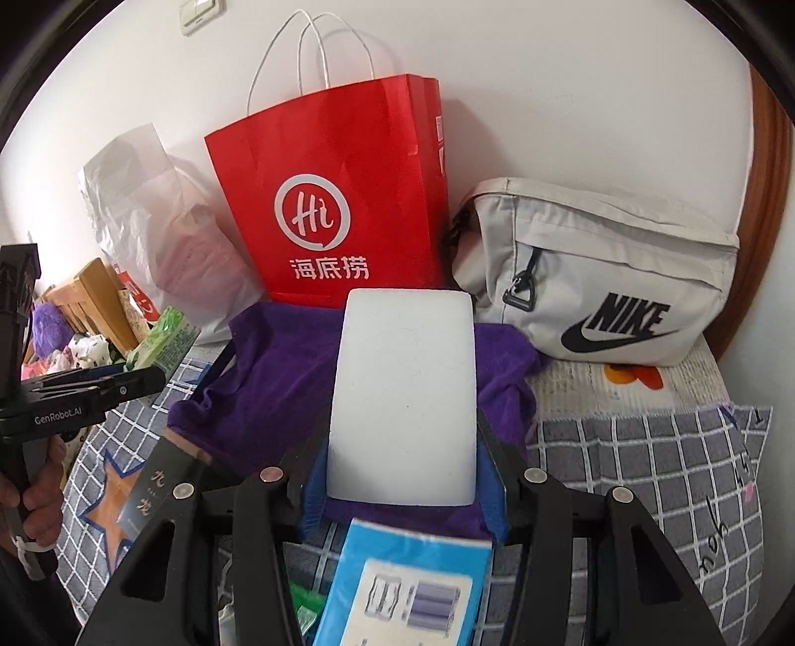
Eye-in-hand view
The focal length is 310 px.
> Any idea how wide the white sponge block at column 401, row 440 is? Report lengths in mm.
51 mm.
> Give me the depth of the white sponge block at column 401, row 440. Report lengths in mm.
99 mm.
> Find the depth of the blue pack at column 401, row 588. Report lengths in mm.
131 mm.
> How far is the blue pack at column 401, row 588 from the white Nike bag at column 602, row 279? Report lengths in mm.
288 mm.
